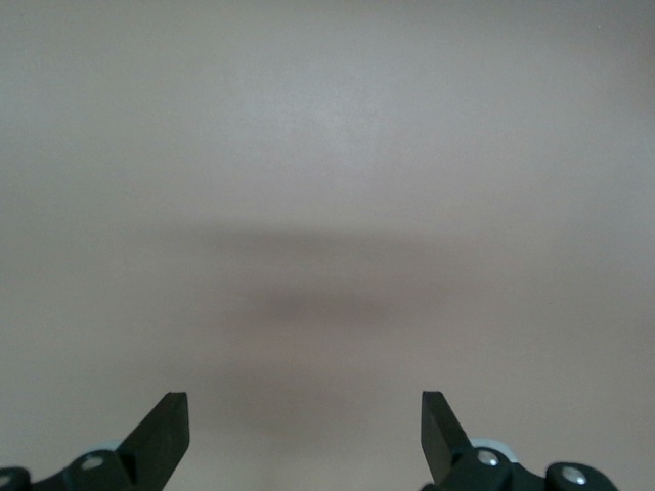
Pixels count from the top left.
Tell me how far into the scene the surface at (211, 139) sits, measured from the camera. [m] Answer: 0.484m
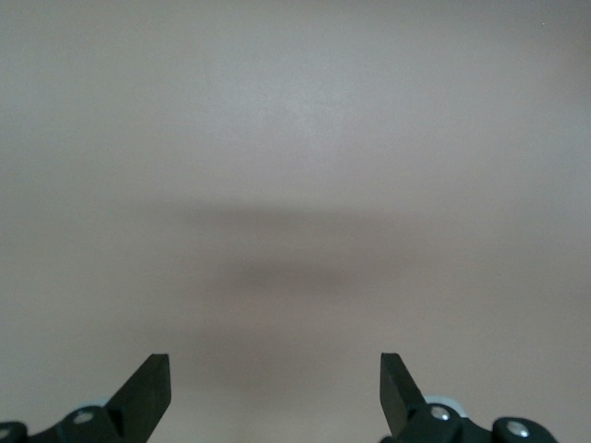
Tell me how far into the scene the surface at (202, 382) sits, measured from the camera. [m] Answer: 0.565m
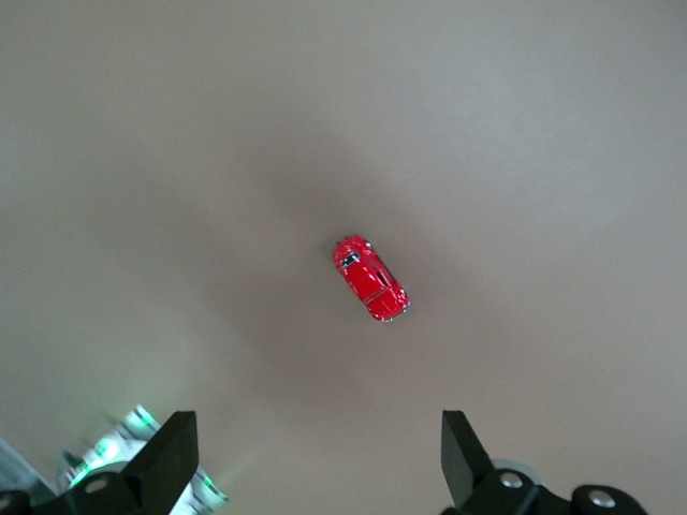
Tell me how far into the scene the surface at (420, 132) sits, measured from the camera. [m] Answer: 0.355m
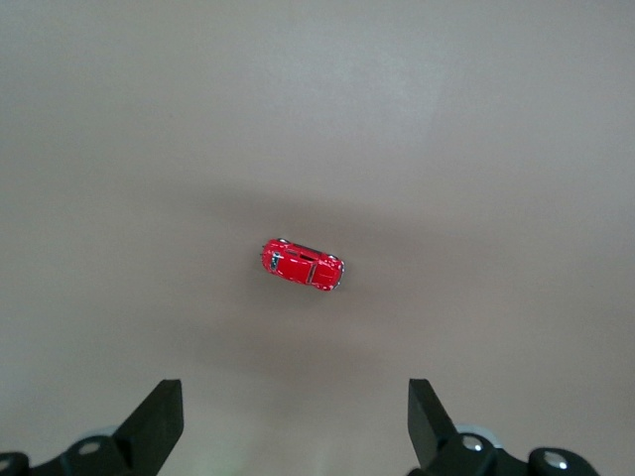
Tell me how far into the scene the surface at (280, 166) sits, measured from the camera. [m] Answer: 0.448m
